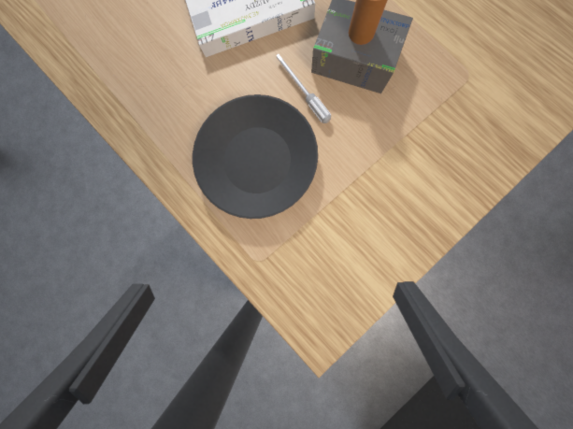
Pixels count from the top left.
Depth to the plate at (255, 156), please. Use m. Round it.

About 0.32 m.

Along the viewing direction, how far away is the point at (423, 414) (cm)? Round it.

About 95 cm.

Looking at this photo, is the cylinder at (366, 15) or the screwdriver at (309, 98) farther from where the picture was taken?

The screwdriver.

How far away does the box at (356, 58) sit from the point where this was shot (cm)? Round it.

About 28 cm.

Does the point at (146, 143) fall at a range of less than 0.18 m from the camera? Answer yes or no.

No.

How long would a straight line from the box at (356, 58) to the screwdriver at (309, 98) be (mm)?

About 73 mm.

